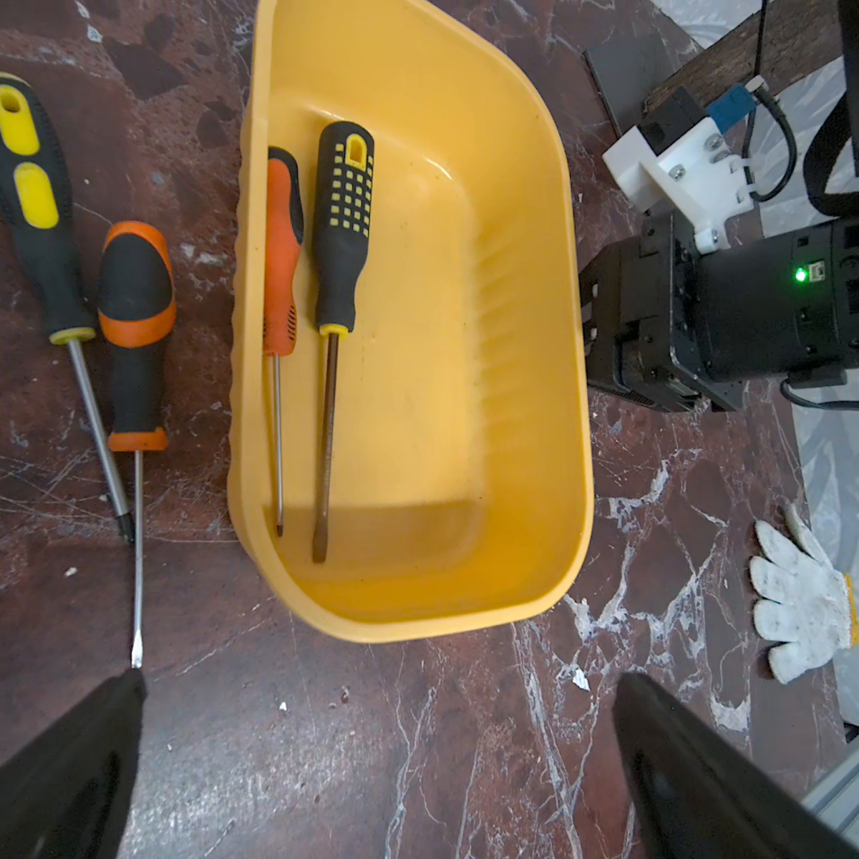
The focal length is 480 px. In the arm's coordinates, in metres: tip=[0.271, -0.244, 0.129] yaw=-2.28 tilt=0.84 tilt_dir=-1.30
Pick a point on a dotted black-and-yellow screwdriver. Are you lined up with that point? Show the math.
Dotted black-and-yellow screwdriver: at (341, 216)
Spot straight below the gripper: (217, 615)
Gap right in the image ≈ 0.037 m
Gap up in the image ≈ 0.160 m
Image right, in the arm's axes = (cos(yaw), sin(yaw)) = (cos(-2.28), sin(-2.28)) = (-0.651, -0.759)
Image up, in the arm's axes = (-sin(yaw), cos(yaw)) = (0.759, -0.651)
Move = gap right · image right + gap up · image up = 0.037 · (-0.651, -0.759) + 0.160 · (0.759, -0.651) = (0.097, -0.132) m
Target = tip + move = (0.271, -0.244) + (0.097, -0.132) = (0.368, -0.376) m
Distance to move = √(0.097² + (-0.132)²) = 0.164 m
Lined up (within 0.02 m)? 0.164 ≥ 0.02, so no
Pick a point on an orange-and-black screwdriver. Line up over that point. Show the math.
Orange-and-black screwdriver: at (284, 177)
Spot straight below the gripper: (217, 615)
Gap right in the image ≈ 0.009 m
Gap up in the image ≈ 0.169 m
Image right, in the arm's axes = (cos(yaw), sin(yaw)) = (cos(-2.28), sin(-2.28)) = (-0.651, -0.759)
Image up, in the arm's axes = (-sin(yaw), cos(yaw)) = (0.759, -0.651)
Move = gap right · image right + gap up · image up = 0.009 · (-0.651, -0.759) + 0.169 · (0.759, -0.651) = (0.122, -0.117) m
Target = tip + move = (0.271, -0.244) + (0.122, -0.117) = (0.393, -0.361) m
Distance to move = √(0.122² + (-0.117)²) = 0.169 m
Already lined up (within 0.02 m)? 0.169 ≥ 0.02, so no
